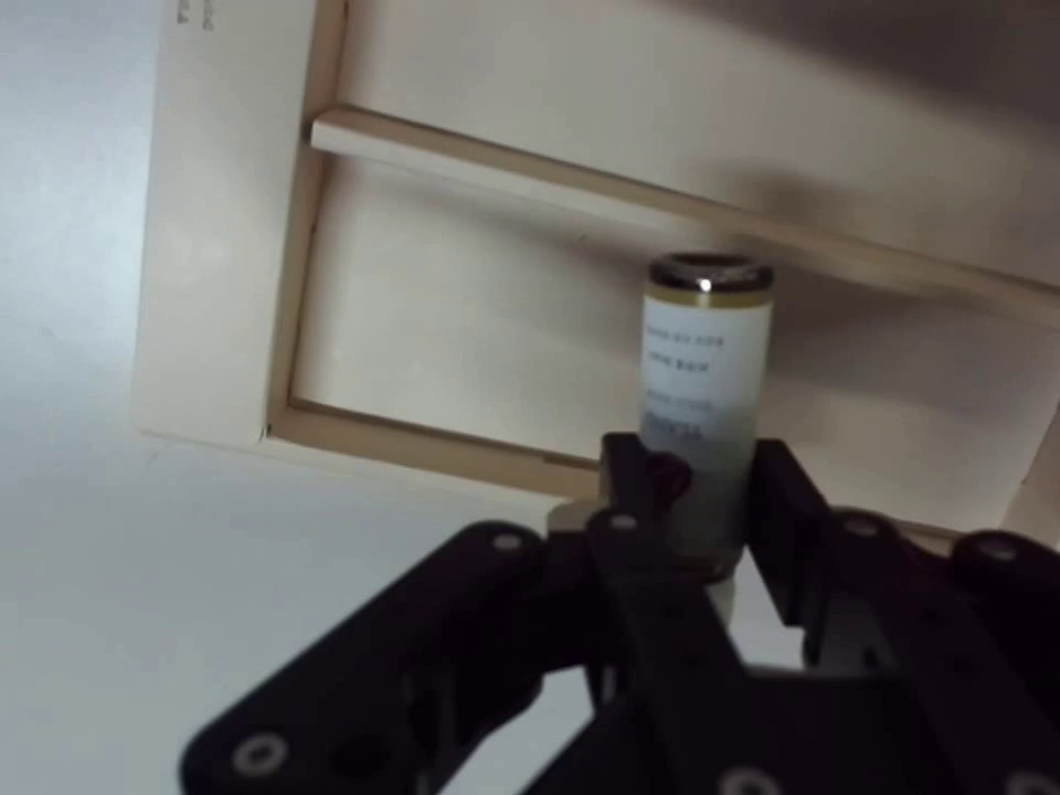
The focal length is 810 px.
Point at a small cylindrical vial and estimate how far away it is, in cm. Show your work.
Position in the image: (702, 352)
Edge pixels: (642, 406), (758, 418)
Apparent size = sqrt((758 - 642)**2 + (418 - 406)**2) = 117 px
Real size ~ 2.3 cm
Depth = focal length * real size / apparent size = 810 * 2.3 / 117 = 15.9 cm
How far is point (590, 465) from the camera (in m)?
0.23
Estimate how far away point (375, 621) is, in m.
0.10
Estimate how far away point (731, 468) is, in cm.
15.9
